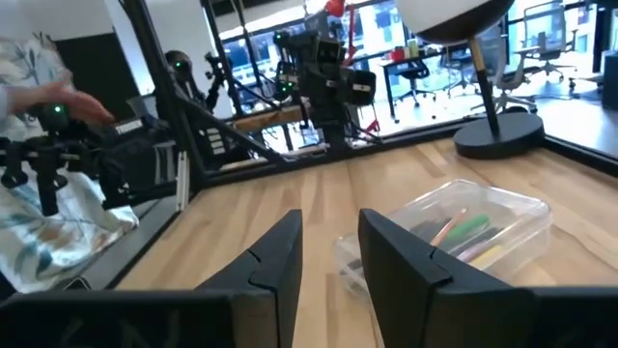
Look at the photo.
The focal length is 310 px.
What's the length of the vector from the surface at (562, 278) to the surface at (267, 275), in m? 0.354
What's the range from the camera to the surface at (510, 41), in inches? 149.5
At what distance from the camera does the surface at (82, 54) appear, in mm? 2646
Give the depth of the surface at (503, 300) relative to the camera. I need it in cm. 4.2
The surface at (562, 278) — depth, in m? 0.298
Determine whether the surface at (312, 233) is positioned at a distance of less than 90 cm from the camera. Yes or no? Yes
